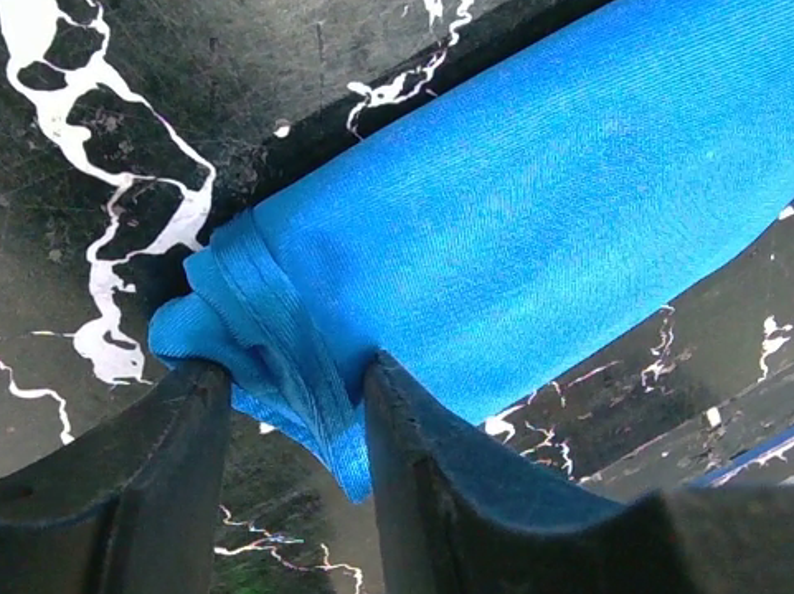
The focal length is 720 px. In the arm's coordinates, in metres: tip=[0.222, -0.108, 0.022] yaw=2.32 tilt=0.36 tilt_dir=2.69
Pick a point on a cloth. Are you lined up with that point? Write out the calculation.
Cloth: at (535, 208)
Spot straight below the gripper: (294, 357)
Gap right in the image ≈ 0.044 m
Gap up in the image ≈ 0.036 m
Image right, in the arm's axes = (cos(yaw), sin(yaw)) = (cos(2.32), sin(2.32)) = (-0.681, 0.732)
Image up, in the arm's axes = (-sin(yaw), cos(yaw)) = (-0.732, -0.681)
Move = gap right × image right + gap up × image up = 0.044 × (-0.681, 0.732) + 0.036 × (-0.732, -0.681) = (-0.056, 0.008) m
Goal = tip + move = (0.222, -0.108) + (-0.056, 0.008) = (0.166, -0.100) m
Distance to move = √((-0.056)² + 0.008²) = 0.057 m
Lined up (within 0.02 m)? 0.057 ≥ 0.02, so no
